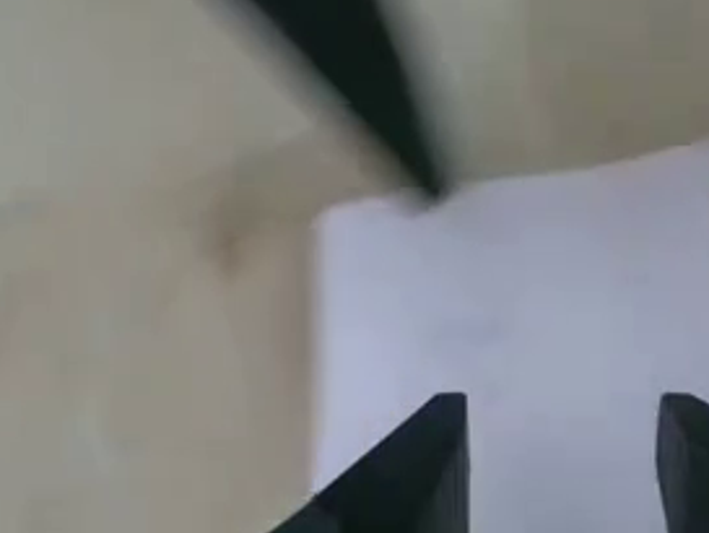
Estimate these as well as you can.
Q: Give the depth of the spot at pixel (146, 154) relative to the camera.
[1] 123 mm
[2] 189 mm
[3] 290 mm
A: [2] 189 mm
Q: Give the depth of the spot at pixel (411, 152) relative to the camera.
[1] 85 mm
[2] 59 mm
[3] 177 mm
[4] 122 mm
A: [4] 122 mm
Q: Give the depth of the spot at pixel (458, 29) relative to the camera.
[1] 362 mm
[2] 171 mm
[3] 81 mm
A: [2] 171 mm
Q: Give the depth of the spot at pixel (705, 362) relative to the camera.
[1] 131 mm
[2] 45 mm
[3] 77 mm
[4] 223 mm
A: [1] 131 mm
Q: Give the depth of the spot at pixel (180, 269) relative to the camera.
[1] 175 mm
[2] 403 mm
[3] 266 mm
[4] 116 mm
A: [1] 175 mm
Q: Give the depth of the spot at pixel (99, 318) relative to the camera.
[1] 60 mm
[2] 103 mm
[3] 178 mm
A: [3] 178 mm
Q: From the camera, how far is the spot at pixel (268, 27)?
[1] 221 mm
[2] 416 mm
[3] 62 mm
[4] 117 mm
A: [4] 117 mm
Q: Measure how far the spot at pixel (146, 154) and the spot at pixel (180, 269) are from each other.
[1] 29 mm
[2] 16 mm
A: [1] 29 mm
